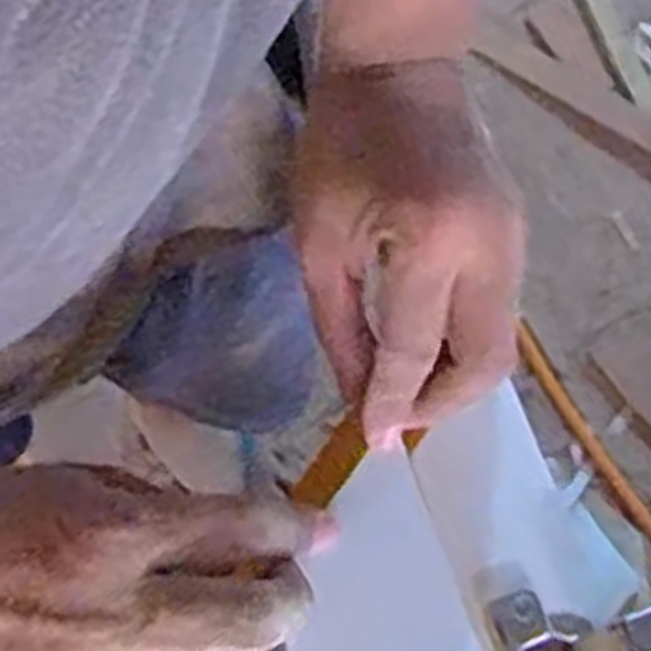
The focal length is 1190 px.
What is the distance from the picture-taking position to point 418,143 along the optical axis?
40.0 cm

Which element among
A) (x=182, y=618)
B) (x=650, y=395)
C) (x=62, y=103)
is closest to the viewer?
(x=62, y=103)

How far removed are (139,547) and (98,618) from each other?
0.079 ft

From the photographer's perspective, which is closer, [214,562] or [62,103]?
[62,103]

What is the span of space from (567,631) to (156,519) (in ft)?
0.538

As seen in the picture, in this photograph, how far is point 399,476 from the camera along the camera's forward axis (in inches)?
17.31

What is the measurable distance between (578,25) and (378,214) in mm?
1140

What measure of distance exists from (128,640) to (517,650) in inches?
5.85

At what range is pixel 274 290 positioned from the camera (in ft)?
2.136

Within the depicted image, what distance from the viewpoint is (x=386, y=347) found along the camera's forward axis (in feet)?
1.319

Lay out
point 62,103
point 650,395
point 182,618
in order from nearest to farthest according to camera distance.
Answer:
1. point 62,103
2. point 182,618
3. point 650,395

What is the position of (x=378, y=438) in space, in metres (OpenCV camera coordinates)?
(0.020, 0.041, 0.434)

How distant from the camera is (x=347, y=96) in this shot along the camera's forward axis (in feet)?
1.326

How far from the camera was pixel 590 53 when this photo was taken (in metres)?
1.437

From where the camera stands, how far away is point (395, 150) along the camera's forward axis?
15.62 inches

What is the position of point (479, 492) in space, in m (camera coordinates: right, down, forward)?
(0.059, 0.064, 0.452)

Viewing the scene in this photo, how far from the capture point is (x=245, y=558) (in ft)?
1.256

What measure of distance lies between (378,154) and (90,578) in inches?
6.45

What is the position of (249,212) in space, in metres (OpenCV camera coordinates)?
(-0.031, -0.046, 0.482)

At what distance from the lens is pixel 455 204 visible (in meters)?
0.389

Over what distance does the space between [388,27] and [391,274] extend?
87 mm
